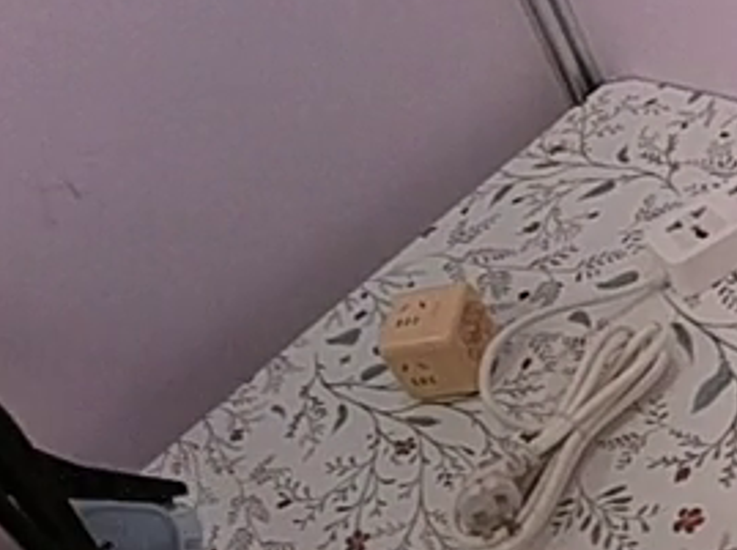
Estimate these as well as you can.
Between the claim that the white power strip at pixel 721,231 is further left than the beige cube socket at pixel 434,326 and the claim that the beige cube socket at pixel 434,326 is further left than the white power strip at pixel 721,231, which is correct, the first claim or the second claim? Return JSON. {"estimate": "the second claim"}
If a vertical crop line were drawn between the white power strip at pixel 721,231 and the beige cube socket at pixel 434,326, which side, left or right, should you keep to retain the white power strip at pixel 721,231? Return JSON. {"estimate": "right"}
